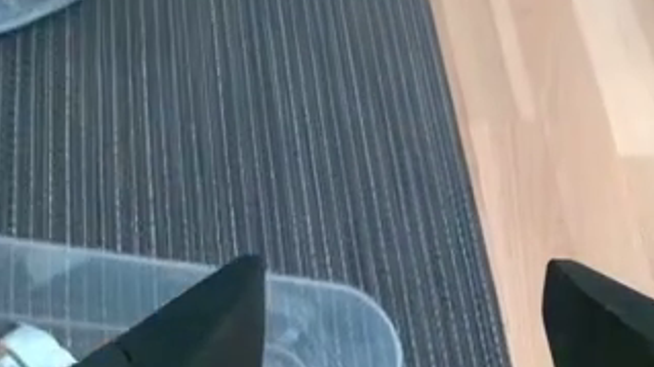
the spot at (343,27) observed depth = 0.369 meters.
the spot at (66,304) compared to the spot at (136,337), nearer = The spot at (136,337).
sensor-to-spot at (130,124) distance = 0.316 meters.
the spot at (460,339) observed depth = 0.317 meters.
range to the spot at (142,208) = 0.302 meters.
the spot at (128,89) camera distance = 0.322 meters.
